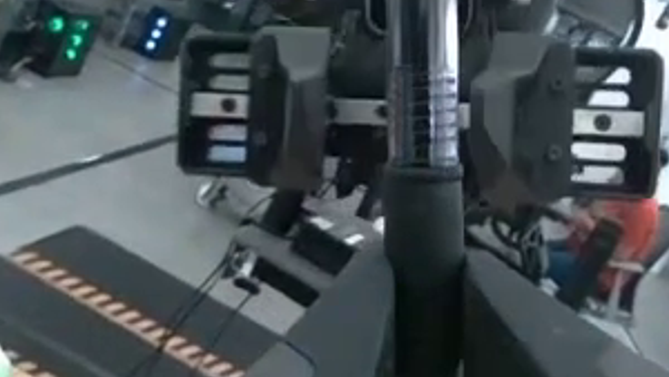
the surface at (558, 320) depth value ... 8 centimetres
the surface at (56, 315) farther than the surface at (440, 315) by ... 232 centimetres
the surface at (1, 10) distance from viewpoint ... 424 centimetres
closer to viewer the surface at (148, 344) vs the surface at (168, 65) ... the surface at (148, 344)
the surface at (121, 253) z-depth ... 301 centimetres
